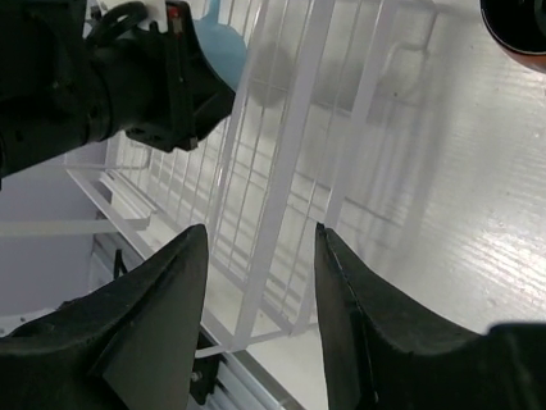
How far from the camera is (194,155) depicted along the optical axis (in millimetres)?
596

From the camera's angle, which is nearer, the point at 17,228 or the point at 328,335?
the point at 328,335

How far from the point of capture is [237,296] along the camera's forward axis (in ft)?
1.74

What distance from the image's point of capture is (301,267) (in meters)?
0.45

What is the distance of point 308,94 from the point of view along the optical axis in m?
0.29

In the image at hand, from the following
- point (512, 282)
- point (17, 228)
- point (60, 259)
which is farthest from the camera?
point (60, 259)

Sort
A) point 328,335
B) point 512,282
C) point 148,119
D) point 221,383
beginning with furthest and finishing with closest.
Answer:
1. point 221,383
2. point 148,119
3. point 512,282
4. point 328,335

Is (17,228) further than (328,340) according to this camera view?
Yes

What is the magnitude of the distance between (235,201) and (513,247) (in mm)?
295

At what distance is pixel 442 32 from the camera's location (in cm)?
33.3

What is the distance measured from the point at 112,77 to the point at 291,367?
0.992 feet

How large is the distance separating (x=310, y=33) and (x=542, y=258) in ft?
0.60

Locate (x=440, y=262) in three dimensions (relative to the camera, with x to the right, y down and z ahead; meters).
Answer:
(0.113, 0.038, 0.341)

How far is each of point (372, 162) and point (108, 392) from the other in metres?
0.34

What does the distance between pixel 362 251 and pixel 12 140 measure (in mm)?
257

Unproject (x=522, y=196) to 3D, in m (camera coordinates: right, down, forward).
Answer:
(0.148, -0.005, 0.296)

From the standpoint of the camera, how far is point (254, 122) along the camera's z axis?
50.2 centimetres

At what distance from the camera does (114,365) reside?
6.9 cm

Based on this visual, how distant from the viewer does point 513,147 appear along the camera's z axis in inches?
11.77

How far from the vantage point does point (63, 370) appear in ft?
0.18

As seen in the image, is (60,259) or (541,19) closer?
(541,19)

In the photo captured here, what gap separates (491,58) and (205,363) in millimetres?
419

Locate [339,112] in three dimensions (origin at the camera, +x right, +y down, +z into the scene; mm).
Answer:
(54, -77, 411)
